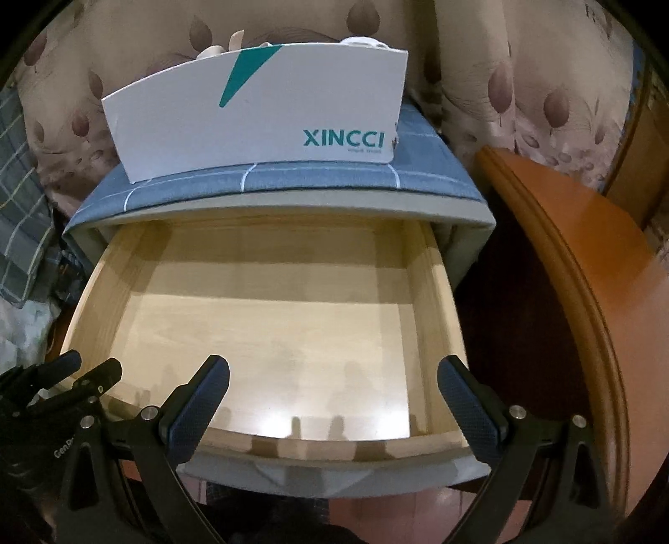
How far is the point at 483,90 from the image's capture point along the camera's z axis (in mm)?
244

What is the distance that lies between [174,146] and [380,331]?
0.291 m

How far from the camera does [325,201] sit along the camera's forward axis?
0.629ft

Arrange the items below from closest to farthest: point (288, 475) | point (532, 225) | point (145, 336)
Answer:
point (288, 475), point (532, 225), point (145, 336)

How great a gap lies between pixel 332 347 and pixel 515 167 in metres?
0.285

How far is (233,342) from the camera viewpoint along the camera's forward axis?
0.866ft

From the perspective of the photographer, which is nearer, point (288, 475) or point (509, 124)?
point (288, 475)

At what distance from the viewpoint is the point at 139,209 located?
0.612 feet

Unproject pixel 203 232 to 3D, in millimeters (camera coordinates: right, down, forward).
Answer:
(-198, -78, 356)

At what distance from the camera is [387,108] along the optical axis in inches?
6.91

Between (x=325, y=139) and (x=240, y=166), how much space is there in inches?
3.23

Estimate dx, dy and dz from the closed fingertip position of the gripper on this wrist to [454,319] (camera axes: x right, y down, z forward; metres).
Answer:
(0.106, -0.005, 0.077)

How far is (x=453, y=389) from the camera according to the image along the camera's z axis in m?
0.087

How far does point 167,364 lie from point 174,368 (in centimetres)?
1.3

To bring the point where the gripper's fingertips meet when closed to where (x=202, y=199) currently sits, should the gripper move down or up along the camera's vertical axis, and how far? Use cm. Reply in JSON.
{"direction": "up", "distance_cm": 10.8}

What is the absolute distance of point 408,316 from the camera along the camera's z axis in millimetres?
288

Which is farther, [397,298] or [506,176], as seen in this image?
[397,298]

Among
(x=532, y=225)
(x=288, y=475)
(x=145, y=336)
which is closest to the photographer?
(x=288, y=475)

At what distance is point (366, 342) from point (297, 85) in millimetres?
254

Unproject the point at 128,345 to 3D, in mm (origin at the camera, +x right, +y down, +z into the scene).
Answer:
(-262, 80, 246)

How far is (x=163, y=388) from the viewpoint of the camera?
0.225 metres

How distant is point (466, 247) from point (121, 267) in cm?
42.5

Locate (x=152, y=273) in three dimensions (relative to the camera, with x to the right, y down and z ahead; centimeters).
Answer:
(-26.3, -1.5, 31.0)

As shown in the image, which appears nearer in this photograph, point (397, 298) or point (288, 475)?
point (288, 475)

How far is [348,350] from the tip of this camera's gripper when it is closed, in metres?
0.140

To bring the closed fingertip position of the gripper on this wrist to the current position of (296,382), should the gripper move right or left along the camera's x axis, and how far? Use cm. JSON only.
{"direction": "left", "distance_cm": 3.7}

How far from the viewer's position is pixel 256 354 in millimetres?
258
